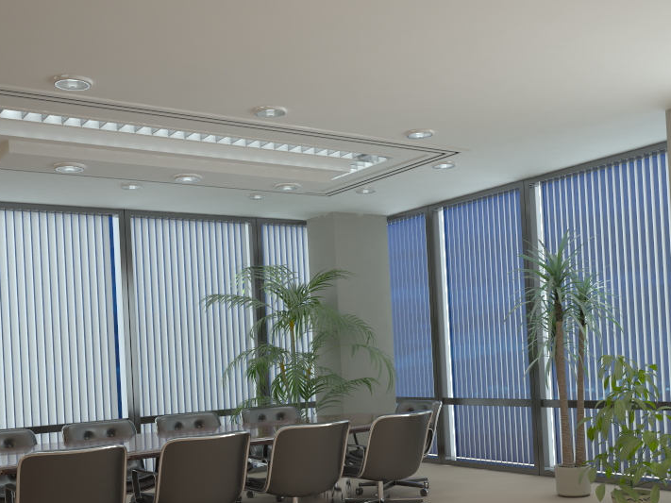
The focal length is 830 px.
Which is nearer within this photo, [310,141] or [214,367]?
[310,141]

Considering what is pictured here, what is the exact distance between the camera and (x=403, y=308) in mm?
10410

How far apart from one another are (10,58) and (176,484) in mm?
2754

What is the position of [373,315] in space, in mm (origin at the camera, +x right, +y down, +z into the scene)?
(461, 783, 10107)

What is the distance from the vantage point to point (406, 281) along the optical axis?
10378 millimetres

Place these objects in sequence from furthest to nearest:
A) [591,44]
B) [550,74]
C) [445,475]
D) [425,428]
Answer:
1. [445,475]
2. [425,428]
3. [550,74]
4. [591,44]

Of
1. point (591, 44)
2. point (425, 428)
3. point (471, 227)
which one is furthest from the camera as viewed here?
point (471, 227)

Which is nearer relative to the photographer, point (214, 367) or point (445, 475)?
point (445, 475)

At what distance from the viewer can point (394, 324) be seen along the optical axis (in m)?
10.6

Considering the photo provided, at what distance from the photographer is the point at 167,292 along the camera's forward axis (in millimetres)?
9482

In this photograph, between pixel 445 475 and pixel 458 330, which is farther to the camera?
pixel 458 330

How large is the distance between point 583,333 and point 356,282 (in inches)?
151

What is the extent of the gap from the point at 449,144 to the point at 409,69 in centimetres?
195

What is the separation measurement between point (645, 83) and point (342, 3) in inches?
97.8

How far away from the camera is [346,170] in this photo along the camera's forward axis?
292 inches

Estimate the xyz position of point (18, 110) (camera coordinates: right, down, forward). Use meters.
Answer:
(-2.05, -0.90, 5.63)

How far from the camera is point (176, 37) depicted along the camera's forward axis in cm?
454

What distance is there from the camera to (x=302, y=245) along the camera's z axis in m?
10.6

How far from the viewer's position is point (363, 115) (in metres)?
6.10

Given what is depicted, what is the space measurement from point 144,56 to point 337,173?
114 inches

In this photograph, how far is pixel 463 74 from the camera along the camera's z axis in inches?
208

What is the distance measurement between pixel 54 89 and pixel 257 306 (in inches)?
198

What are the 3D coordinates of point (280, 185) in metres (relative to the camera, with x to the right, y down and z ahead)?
(-0.47, -0.57, 7.39)
